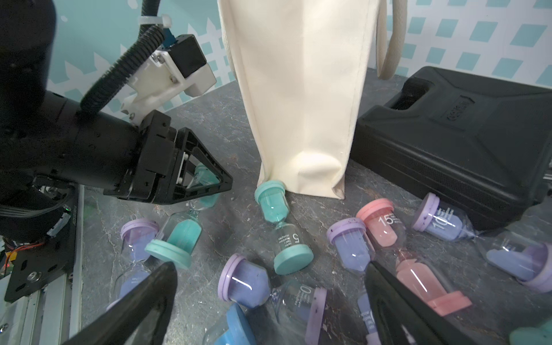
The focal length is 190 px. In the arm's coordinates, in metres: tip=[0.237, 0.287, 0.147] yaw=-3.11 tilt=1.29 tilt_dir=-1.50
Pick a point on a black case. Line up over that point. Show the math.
Black case: pixel (458, 138)
Where the gripper would land: (292, 333)
Gap right in the image ≈ 0.218 m
Gap up in the image ≈ 0.158 m
Image right, in the arm's axes = (cos(yaw), sin(yaw)) = (cos(-3.11), sin(-3.11)) = (-1.000, -0.032)
Image up, in the arm's axes = (-sin(yaw), cos(yaw)) = (0.032, -1.000)
Move = gap right * image right + gap up * image up = 0.218 * (-1.000, -0.032) + 0.158 * (0.032, -1.000) = (-0.213, -0.165) m
New position = tip + move = (0.237, 0.287) + (-0.213, -0.165) = (0.024, 0.122) m
Distance to move = sqrt((-0.213)^2 + (-0.165)^2) = 0.269 m
Lined up already (within 0.02 m)? 0.269 >= 0.02, so no
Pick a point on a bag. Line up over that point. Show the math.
Bag: pixel (297, 46)
Where the gripper would land: (292, 333)
Gap right in the image ≈ 0.031 m
Gap up in the image ≈ 0.163 m
Image right, in the arm's axes = (cos(yaw), sin(yaw)) = (cos(-3.11), sin(-3.11)) = (-1.000, -0.032)
Image up, in the arm's axes = (-sin(yaw), cos(yaw)) = (0.032, -1.000)
Move = gap right * image right + gap up * image up = 0.031 * (-1.000, -0.032) + 0.163 * (0.032, -1.000) = (-0.026, -0.164) m
New position = tip + move = (0.237, 0.287) + (-0.026, -0.164) = (0.211, 0.123) m
Distance to move = sqrt((-0.026)^2 + (-0.164)^2) = 0.166 m
Lined up already (within 0.02 m)? 0.166 >= 0.02, so no
